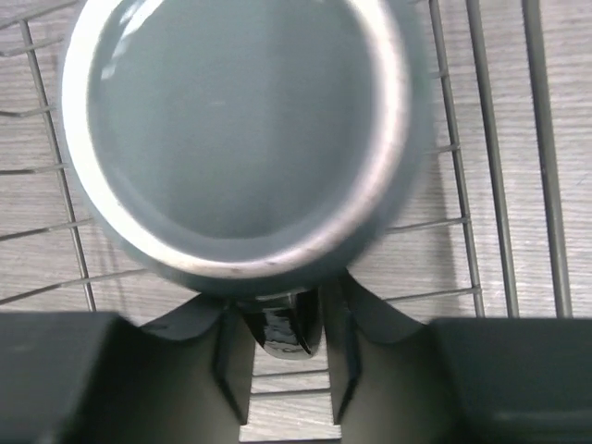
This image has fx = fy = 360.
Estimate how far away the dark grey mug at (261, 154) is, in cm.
8.2
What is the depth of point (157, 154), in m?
0.083
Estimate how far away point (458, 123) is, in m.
0.166
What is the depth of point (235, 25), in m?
0.079
